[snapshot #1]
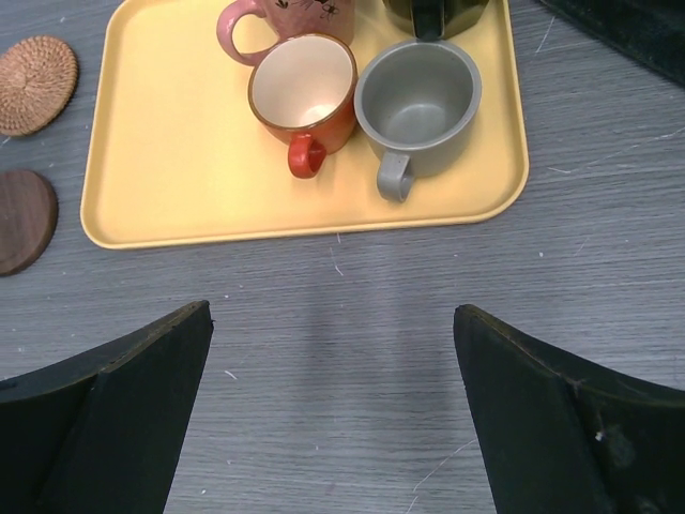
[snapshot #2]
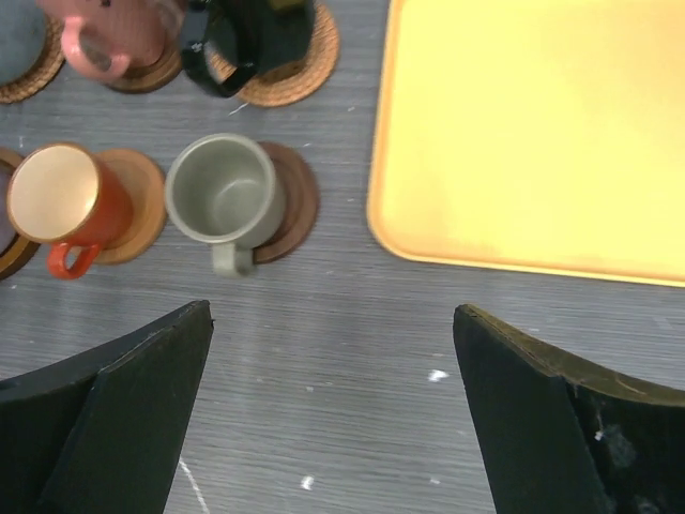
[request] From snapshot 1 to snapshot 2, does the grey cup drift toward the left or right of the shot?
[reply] left
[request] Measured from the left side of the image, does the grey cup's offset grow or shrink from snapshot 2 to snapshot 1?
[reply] grow
